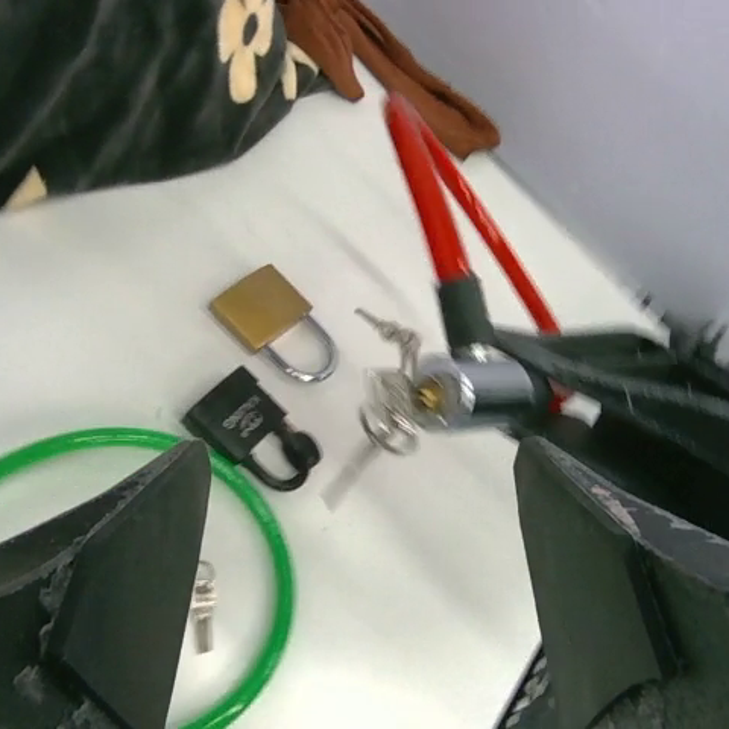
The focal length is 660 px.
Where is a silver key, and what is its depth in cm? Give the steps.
Position in the image: (205, 626)
Edges: (199, 652), (207, 562)
Apparent size = √((207 − 199)² + (652 − 562)²) = 90 px
True size ≈ 5.1 cm
Distance = focal length × true size / apparent size = 660 × 5.1 / 90 = 37.4 cm
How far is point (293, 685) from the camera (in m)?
0.393
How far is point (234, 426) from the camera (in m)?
0.431
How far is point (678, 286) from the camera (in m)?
0.797
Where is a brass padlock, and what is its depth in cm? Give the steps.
Position in the image: (258, 307)
Edges: (235, 282), (325, 377)
Apparent size = √((325 − 235)² + (377 − 282)²) = 131 px
True size ≈ 9.9 cm
Distance = focal length × true size / apparent size = 660 × 9.9 / 131 = 49.9 cm
